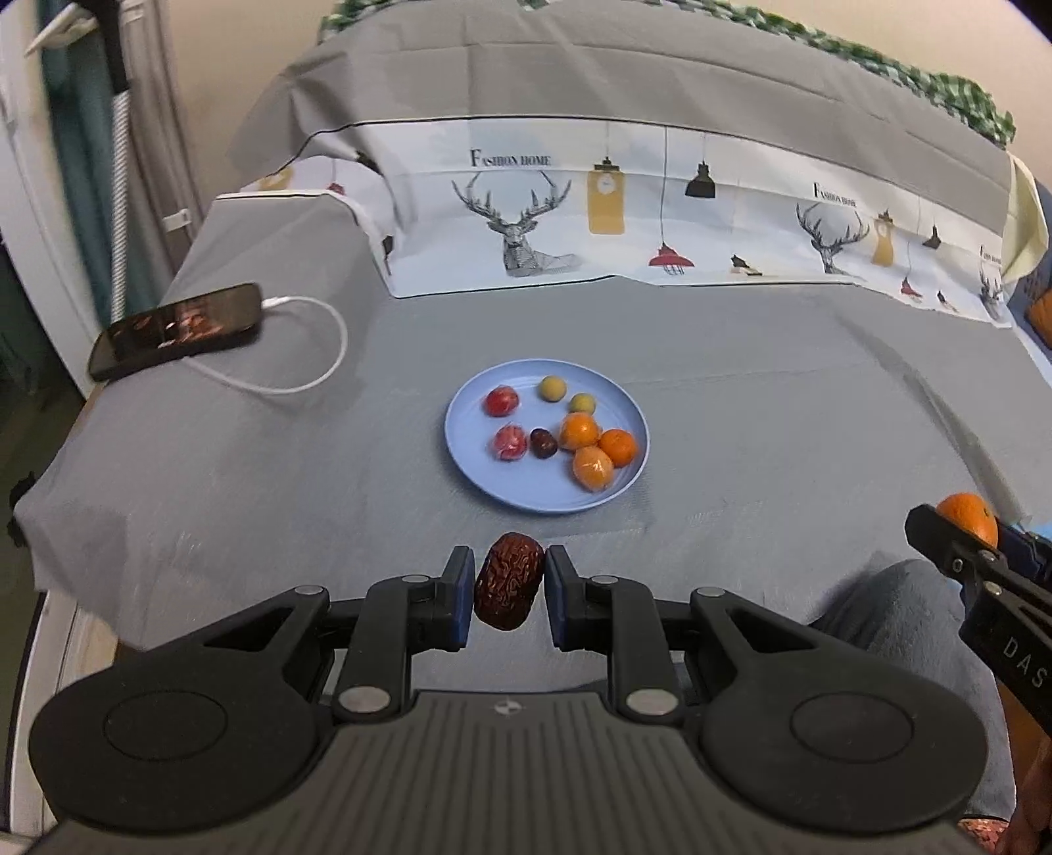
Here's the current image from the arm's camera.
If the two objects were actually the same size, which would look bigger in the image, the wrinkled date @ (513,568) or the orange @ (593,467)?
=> The wrinkled date.
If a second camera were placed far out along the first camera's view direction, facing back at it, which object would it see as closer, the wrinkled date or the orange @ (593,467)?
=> The orange.
